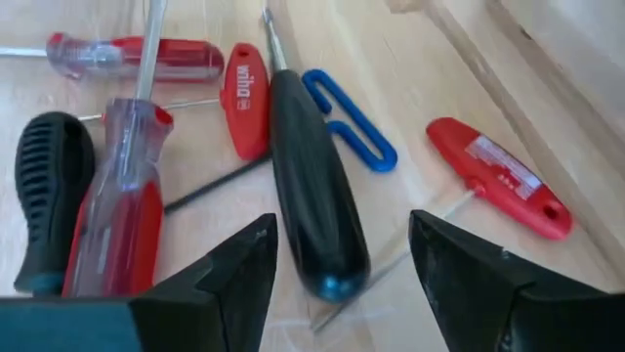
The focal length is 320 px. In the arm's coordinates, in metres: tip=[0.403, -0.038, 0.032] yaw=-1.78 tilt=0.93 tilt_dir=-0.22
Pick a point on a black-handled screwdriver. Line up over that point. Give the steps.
Black-handled screwdriver: at (312, 196)
Spot straight below the gripper: (341, 228)
Gap right in the image: about -0.009 m
Gap up in the image: about 0.013 m
Image right, in the arm's axes = (cos(yaw), sin(yaw)) = (cos(-1.78), sin(-1.78)) = (-0.208, -0.978)
Image up, in the arm's axes = (-sin(yaw), cos(yaw)) = (0.978, -0.208)
Move = gap right * image right + gap up * image up = -0.009 * (-0.208, -0.978) + 0.013 * (0.978, -0.208) = (0.015, 0.006) m
New position = tip + move = (0.403, -0.038) + (0.015, 0.006) = (0.418, -0.032) m
Length of the move = sqrt(0.015^2 + 0.006^2) = 0.016 m
Lined up already (within 0.02 m)? 0.016 < 0.02, so yes
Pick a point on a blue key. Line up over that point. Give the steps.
Blue key: at (353, 116)
Spot straight below the gripper: (341, 228)
Gap right in the image: about 0.013 m
Gap up in the image: about 0.078 m
Image right, in the arm's axes = (cos(yaw), sin(yaw)) = (cos(-1.78), sin(-1.78)) = (-0.208, -0.978)
Image up, in the arm's axes = (-sin(yaw), cos(yaw)) = (0.978, -0.208)
Move = gap right * image right + gap up * image up = 0.013 * (-0.208, -0.978) + 0.078 * (0.978, -0.208) = (0.074, -0.029) m
New position = tip + move = (0.403, -0.038) + (0.074, -0.029) = (0.477, -0.067) m
Length of the move = sqrt(0.074^2 + (-0.029)^2) = 0.079 m
Lined up already (within 0.02 m)? 0.079 >= 0.02, so no
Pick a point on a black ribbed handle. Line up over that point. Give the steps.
Black ribbed handle: at (49, 196)
Spot straight below the gripper: (341, 228)
Gap right in the image: about -0.116 m
Gap up in the image: about 0.017 m
Image right, in the arm's axes = (cos(yaw), sin(yaw)) = (cos(-1.78), sin(-1.78)) = (-0.208, -0.978)
Image up, in the arm's axes = (-sin(yaw), cos(yaw)) = (0.978, -0.208)
Move = gap right * image right + gap up * image up = -0.116 * (-0.208, -0.978) + 0.017 * (0.978, -0.208) = (0.041, 0.110) m
New position = tip + move = (0.403, -0.038) + (0.041, 0.110) = (0.444, 0.072) m
Length of the move = sqrt(0.041^2 + 0.110^2) = 0.117 m
Lined up already (within 0.02 m)? 0.117 >= 0.02, so no
